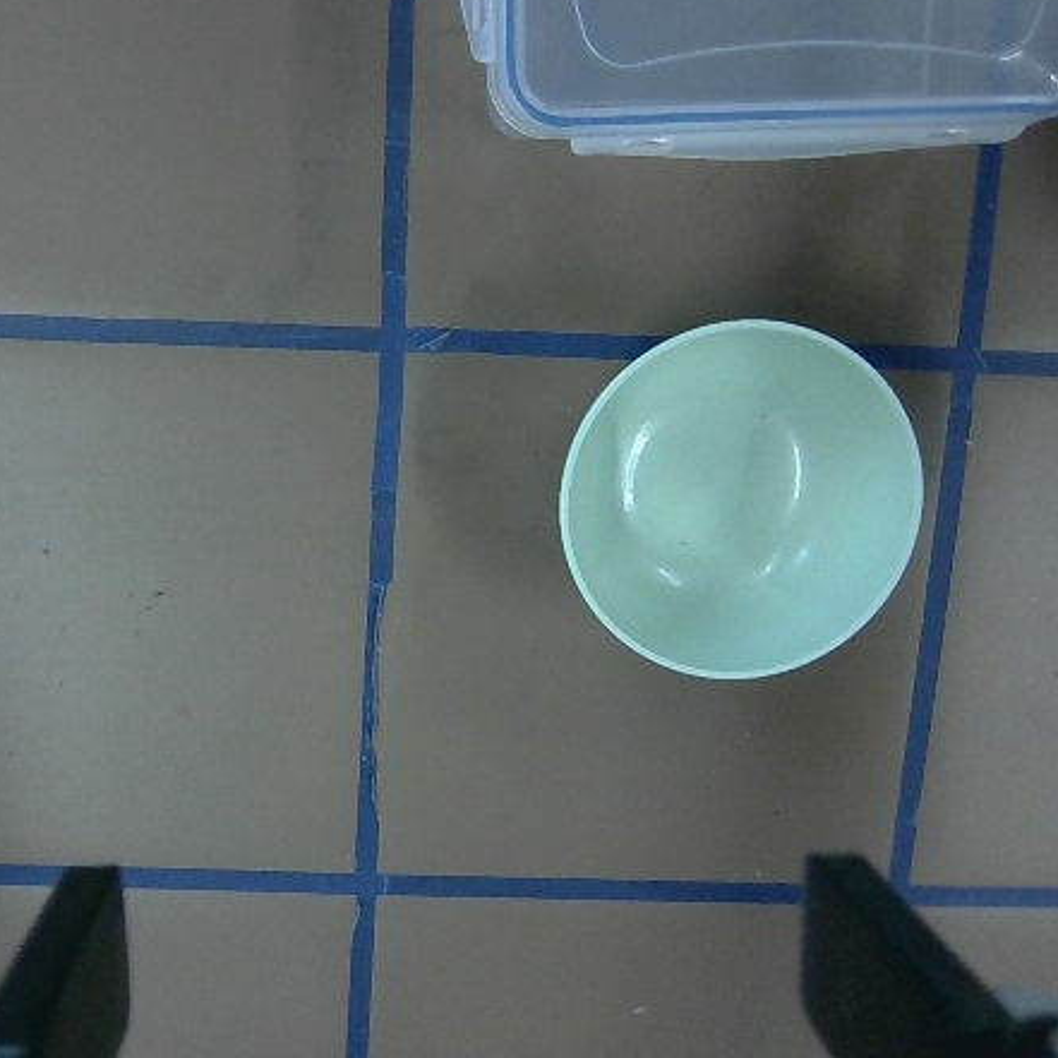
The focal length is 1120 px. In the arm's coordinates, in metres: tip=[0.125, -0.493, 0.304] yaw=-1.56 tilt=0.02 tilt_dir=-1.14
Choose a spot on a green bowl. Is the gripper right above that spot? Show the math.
Green bowl: at (744, 476)
Spot straight below the gripper: (392, 544)
Error right in the image ≈ 0.147 m
Error up in the image ≈ 0.025 m
Image right, in the arm's axes = (cos(yaw), sin(yaw)) = (cos(-1.56), sin(-1.56)) = (0.011, -1.000)
Image up, in the arm's axes = (-sin(yaw), cos(yaw)) = (1.000, 0.011)
Move = error right × image right + error up × image up = 0.147 × (0.011, -1.000) + 0.025 × (1.000, 0.011) = (0.027, -0.147) m
New position = tip + move = (0.125, -0.493) + (0.027, -0.147) = (0.152, -0.640) m
Length of the move = √(0.027² + (-0.147)²) = 0.149 m
Lined up (within 0.02 m)? 0.149 ≥ 0.02, so no
